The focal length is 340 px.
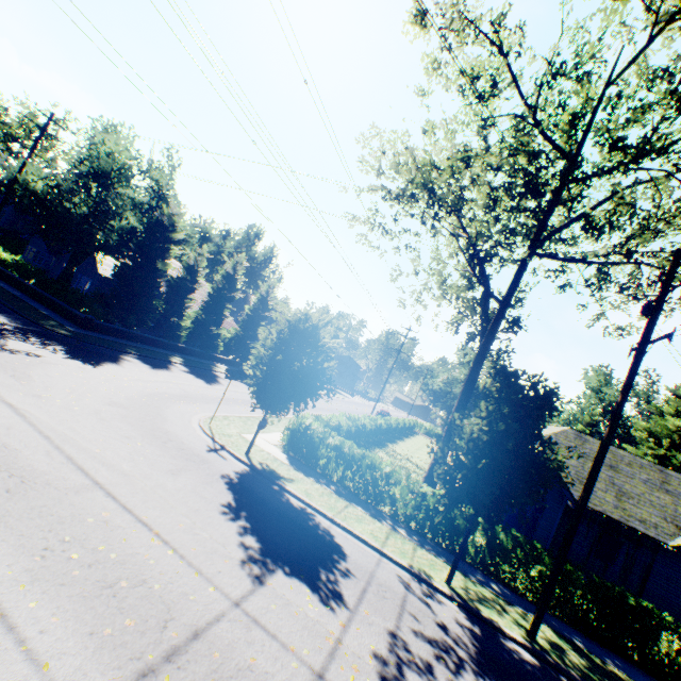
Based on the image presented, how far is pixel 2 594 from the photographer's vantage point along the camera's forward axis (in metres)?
4.50

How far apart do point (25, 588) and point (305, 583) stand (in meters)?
4.93

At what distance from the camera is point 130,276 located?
24.3 metres

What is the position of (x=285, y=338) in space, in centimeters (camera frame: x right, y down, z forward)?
(-209, -6, 1301)

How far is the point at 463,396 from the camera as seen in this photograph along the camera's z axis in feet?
54.4

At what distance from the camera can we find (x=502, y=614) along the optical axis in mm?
9938

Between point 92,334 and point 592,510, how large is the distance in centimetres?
3157

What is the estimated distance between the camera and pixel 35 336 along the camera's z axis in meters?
15.9

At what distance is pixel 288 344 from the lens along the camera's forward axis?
12609mm

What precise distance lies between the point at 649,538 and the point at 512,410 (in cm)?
1691

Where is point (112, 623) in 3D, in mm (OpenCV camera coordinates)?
(-3205, 3967, 4781)

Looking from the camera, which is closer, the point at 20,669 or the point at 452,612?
the point at 20,669

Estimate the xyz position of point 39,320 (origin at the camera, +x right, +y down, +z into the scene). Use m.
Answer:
(-16.53, -1.08, 18.72)

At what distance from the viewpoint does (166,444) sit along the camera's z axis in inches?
437

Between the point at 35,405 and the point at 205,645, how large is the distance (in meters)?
8.54

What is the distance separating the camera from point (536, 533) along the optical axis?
19.5m

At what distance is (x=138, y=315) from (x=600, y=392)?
241 ft

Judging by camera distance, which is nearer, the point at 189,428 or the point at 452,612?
the point at 452,612

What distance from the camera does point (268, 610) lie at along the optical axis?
6.28 meters

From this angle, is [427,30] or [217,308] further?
[217,308]

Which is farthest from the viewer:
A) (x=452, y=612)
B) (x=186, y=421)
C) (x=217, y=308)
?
(x=217, y=308)

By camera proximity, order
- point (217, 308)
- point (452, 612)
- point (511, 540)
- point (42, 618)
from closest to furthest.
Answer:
point (42, 618)
point (452, 612)
point (511, 540)
point (217, 308)

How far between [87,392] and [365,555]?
11.1m
